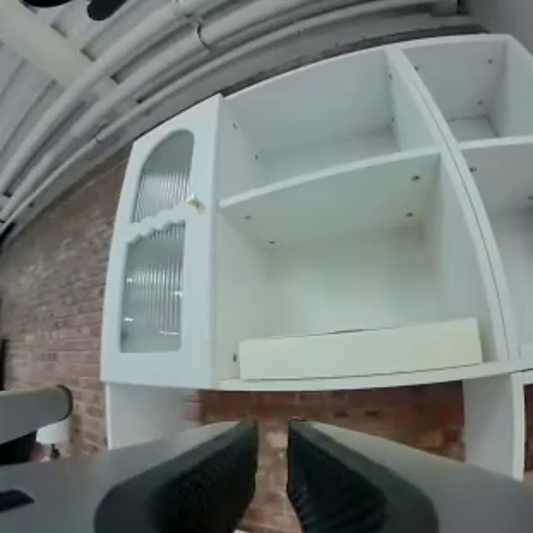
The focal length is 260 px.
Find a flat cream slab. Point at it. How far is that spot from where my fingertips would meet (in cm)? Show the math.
Where the fingertips would meet: pixel (259, 406), depth ≈ 10.7 cm
Flat cream slab: pixel (360, 348), depth ≈ 31.6 cm
Ahead = object depth - fingertip depth = 31.6 - 10.7 = 20.9 cm
Right of the fingertips ≈ 11.6 cm
Down from the fingertips ≈ 2.9 cm
Total distance = √(ahead² + right² + down²) = √(20.9² + 11.6² + 2.9²) = 24.1 cm
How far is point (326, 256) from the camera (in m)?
0.607
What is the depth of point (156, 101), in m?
1.093
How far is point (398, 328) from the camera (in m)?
0.305
